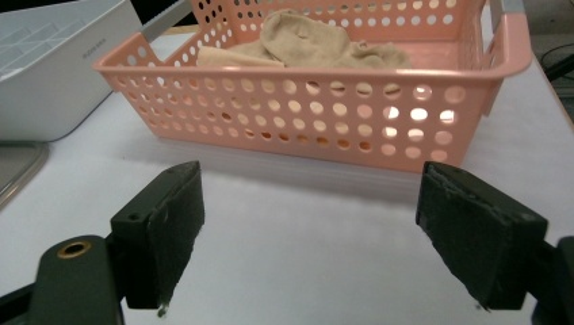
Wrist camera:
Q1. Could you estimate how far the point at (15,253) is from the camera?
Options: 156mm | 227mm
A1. 227mm

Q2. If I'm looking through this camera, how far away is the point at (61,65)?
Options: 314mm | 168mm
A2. 314mm

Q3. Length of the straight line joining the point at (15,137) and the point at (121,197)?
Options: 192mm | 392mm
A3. 192mm

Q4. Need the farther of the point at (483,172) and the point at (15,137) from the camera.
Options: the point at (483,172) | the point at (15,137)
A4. the point at (15,137)

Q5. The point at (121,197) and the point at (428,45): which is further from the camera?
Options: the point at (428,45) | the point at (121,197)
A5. the point at (428,45)

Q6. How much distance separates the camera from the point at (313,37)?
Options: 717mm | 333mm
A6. 333mm

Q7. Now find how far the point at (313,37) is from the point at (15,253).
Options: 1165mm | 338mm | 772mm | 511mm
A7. 338mm

